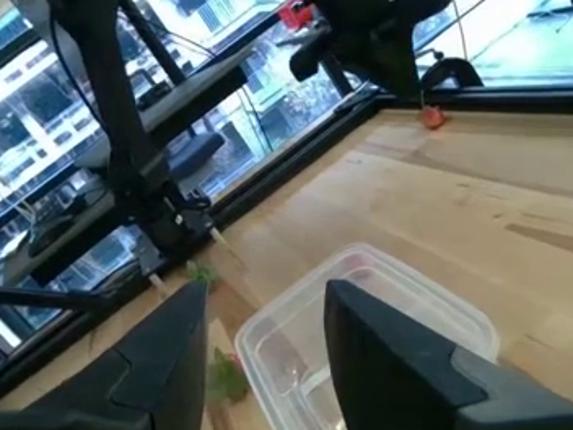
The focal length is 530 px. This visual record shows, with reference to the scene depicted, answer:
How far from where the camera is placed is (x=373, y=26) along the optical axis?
1.765 feet

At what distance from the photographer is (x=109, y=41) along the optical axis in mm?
597

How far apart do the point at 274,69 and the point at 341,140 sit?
273.3 centimetres

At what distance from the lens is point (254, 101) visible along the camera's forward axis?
3418 millimetres

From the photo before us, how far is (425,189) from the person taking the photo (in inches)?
21.37

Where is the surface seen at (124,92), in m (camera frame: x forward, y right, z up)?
(0.629, -0.199, 0.151)

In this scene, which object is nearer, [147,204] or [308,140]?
[147,204]

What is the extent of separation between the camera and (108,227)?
3.614ft

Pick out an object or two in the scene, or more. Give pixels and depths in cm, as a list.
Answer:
- tupperware (305,359): 42.5 cm

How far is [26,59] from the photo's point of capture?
125.40 inches

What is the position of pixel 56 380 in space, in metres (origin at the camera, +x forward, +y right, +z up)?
(0.660, -0.302, -0.217)

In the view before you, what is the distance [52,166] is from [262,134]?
1415mm

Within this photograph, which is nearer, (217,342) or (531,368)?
(531,368)

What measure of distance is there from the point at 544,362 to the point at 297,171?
0.526m

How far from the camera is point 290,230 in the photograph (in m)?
0.640

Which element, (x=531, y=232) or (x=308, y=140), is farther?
(x=308, y=140)

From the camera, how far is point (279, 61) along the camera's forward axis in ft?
11.191

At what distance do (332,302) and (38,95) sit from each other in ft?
11.922
